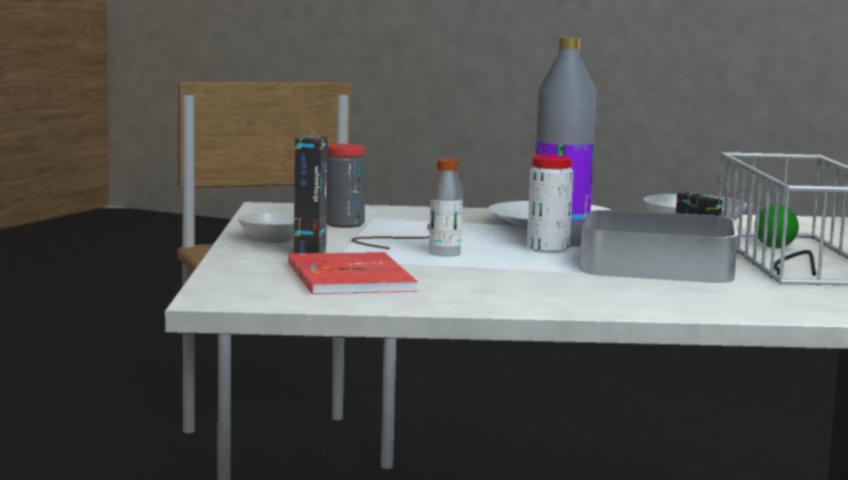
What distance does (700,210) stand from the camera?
2.202m

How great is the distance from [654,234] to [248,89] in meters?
1.670

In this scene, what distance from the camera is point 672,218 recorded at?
6.881 feet

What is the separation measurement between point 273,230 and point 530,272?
1.297 ft

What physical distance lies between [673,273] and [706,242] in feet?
0.200

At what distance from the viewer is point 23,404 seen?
365.7 cm

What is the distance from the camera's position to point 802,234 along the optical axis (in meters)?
2.279

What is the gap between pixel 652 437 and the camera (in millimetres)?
3534

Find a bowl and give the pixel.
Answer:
(269,226)

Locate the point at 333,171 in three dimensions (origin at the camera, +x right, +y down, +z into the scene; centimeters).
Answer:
(-14.3, -10.8, 224.4)

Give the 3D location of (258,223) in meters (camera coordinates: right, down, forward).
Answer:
(-0.253, -0.025, 2.174)

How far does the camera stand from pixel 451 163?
203.1 centimetres

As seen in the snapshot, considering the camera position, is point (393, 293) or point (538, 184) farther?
point (538, 184)

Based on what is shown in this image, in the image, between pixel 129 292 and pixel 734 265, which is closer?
pixel 734 265

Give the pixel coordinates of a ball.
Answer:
(791,226)

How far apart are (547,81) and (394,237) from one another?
13.02 inches

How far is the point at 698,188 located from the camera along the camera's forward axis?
5610 mm

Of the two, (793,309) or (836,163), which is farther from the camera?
(836,163)

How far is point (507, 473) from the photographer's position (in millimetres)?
3245
